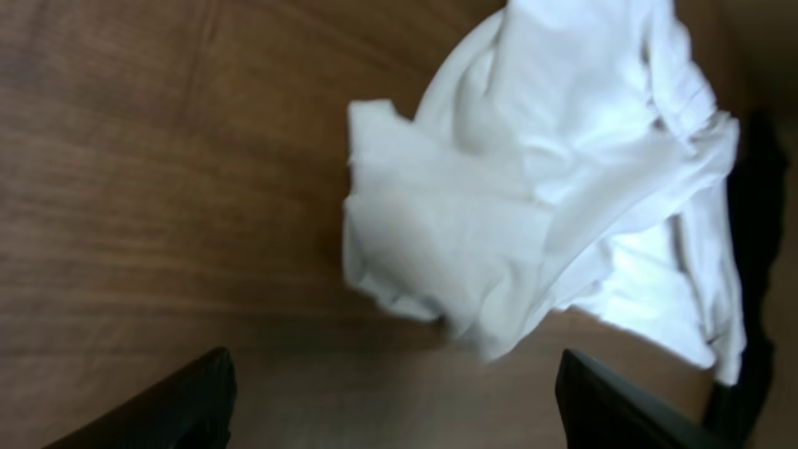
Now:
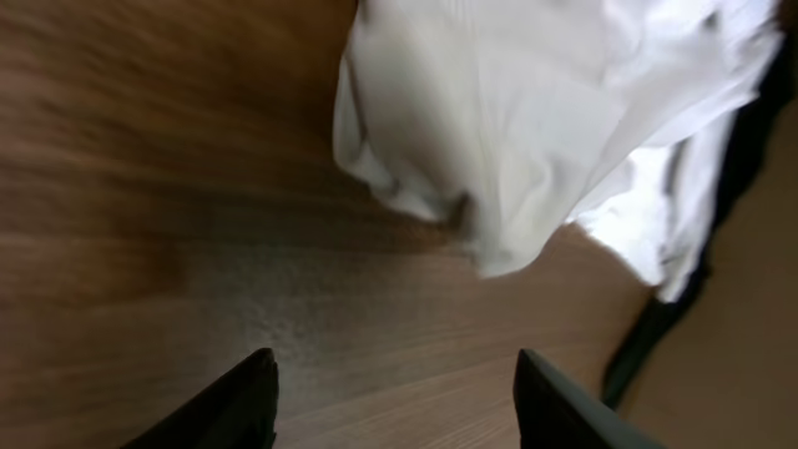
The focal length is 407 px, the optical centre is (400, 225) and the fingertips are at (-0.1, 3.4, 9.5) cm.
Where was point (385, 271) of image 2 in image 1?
[401, 367]
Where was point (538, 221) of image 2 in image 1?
[509, 309]
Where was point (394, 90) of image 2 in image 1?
[375, 231]
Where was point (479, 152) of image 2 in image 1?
[441, 265]
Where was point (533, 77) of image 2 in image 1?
[470, 208]
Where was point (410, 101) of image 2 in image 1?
[386, 237]
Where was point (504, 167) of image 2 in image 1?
[467, 273]
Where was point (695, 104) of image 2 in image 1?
[655, 191]
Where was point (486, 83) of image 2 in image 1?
[437, 218]
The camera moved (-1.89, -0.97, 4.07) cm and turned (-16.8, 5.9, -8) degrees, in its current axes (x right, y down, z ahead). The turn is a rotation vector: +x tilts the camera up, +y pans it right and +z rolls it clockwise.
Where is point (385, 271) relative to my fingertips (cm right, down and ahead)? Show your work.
In image 1: (401, 367)
Lens distortion: small
Without the rotation = (401, 367) rotated by (16.8, -5.9, 8) degrees = (349, 239)
Parallax in x = 349 - 385 = -36 px
Pixels from centre = 349 - 400 = -51 px
Depth = (focal length × move right - pixels from centre × move ahead) / parallax = (407 × (-1.89) - (-51) × 4.07) / (-36) = (-769.23 - (-207.57)) / (-36) = -561.66 / (-36) = 15.6 cm
Right of the camera = (x - centre x) × depth / focal length = (385 - 400) × 15.6 / 407 = -0.6 cm
Down from the camera = (y - centre y) × depth / focal length = (271 - 225) × 15.6 / 407 = 1.8 cm
Offset = (right, down, depth) - fingertips = (-0.6, 1.8, 15.6) - (-0.1, 3.4, 9.5) = (-0.5, -1.6, 6.1) cm
Between the fingers? no
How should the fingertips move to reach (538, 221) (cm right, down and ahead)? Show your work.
In image 1: (509, 309)
Lens distortion: small
Without the rotation = (509, 309) rotated by (16.8, -5.9, 8) degrees = (459, 199)
Parallax in x = 459 - 538 = -79 px
Pixels from centre = 459 - 400 = 59 px
Depth = (focal length × move right - pixels from centre × move ahead) / parallax = (407 × (-1.89) - 59 × 4.07) / (-79) = (-769.23 - 240.13) / (-79) = -1009.36 / (-79) = 12.8 cm
Right of the camera = (x - centre x) × depth / focal length = (538 - 400) × 12.8 / 407 = 4.3 cm
Down from the camera = (y - centre y) × depth / focal length = (221 - 225) × 12.8 / 407 = -0.1 cm
Offset = (right, down, depth) - fingertips = (4.3, -0.1, 12.8) - (-0.1, 3.4, 9.5) = (4.4, -3.5, 3.3) cm
Between the fingers? no
